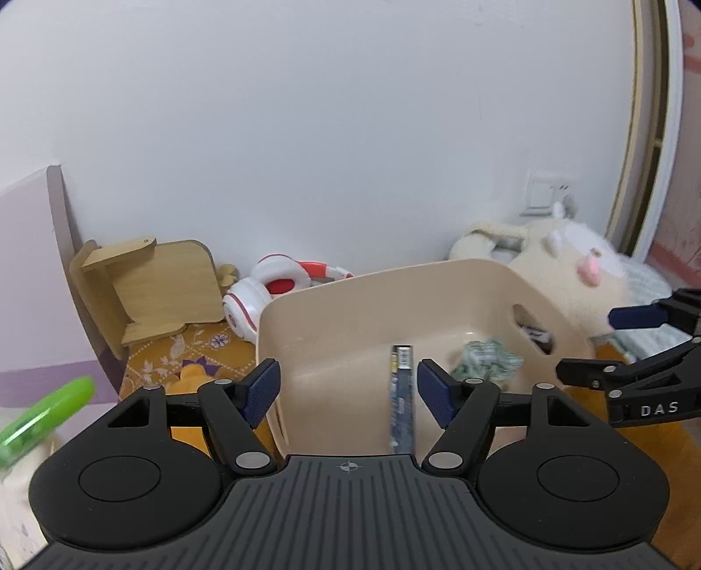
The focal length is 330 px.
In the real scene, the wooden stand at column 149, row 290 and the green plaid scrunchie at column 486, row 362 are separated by 45.0 cm, point to point.
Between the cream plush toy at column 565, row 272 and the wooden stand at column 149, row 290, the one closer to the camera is the cream plush toy.
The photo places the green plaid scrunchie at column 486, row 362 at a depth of 32.0 cm.
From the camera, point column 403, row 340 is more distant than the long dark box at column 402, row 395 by 7.7 cm.
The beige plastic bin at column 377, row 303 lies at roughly 36.7 cm from the camera.
